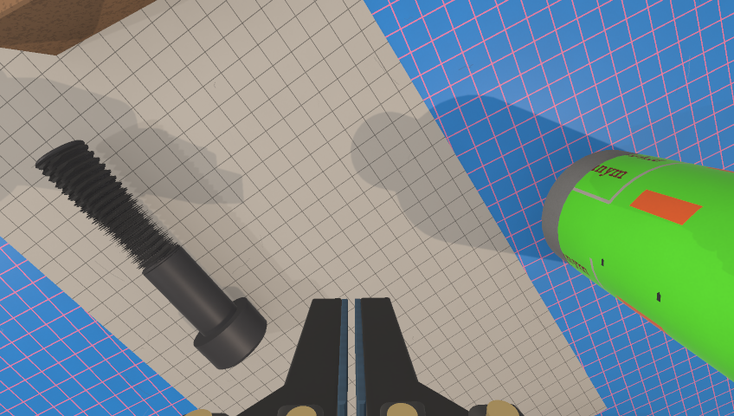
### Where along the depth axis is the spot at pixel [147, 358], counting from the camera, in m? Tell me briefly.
The spot at pixel [147, 358] sits 0.197 metres from the camera.

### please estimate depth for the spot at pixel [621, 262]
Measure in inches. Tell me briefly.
The spot at pixel [621, 262] is at a depth of 5.5 inches.

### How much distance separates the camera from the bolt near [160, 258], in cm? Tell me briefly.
Relative to the camera, the bolt near [160, 258] sits at a depth of 15.8 centimetres.

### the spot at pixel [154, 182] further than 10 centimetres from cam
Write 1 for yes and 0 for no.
1

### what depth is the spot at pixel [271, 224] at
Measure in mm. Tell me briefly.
The depth of the spot at pixel [271, 224] is 181 millimetres.

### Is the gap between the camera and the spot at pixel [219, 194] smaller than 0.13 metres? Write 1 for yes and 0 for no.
0

